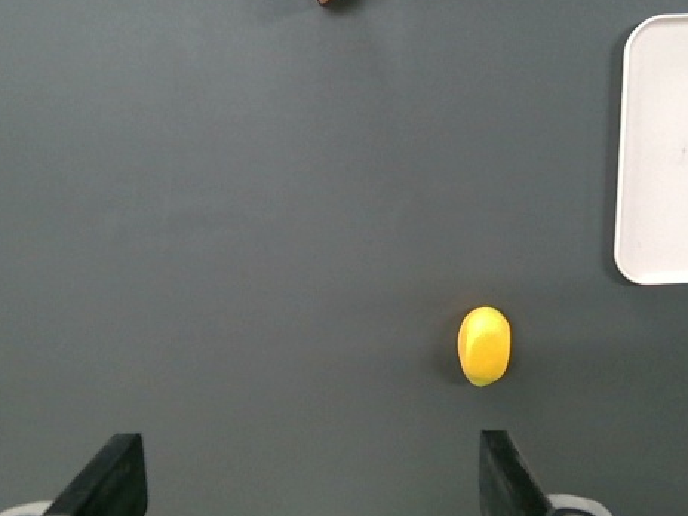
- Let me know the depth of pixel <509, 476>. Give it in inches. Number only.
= 4.8
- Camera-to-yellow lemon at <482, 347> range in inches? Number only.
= 22.4
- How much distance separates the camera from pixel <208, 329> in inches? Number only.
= 24.8
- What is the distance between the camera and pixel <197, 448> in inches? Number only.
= 25.9
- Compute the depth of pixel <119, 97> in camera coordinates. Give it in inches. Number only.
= 22.8
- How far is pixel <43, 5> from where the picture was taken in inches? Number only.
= 22.2
